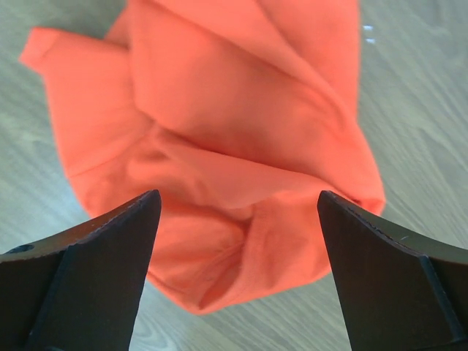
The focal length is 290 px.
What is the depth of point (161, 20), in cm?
22.3
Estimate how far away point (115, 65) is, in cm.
21.9
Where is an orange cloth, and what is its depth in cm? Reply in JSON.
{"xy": [216, 104], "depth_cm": 23.3}
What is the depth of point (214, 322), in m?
0.279
